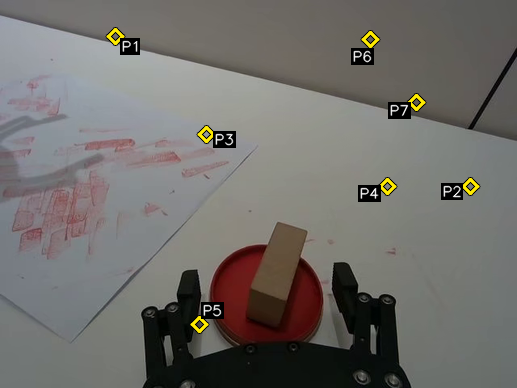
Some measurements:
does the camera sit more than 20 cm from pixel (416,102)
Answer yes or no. Yes
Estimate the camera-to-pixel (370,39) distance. 35.9 cm
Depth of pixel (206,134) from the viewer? 30.3 cm
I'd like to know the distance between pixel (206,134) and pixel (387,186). 17.1 cm
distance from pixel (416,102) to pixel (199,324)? 35.8 cm
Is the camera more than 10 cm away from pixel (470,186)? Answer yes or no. Yes
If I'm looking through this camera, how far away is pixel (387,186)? 27.4 cm
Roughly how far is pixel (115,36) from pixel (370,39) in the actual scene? 35.1 cm
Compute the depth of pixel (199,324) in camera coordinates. 16.7 cm
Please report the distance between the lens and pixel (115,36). 45.4 cm
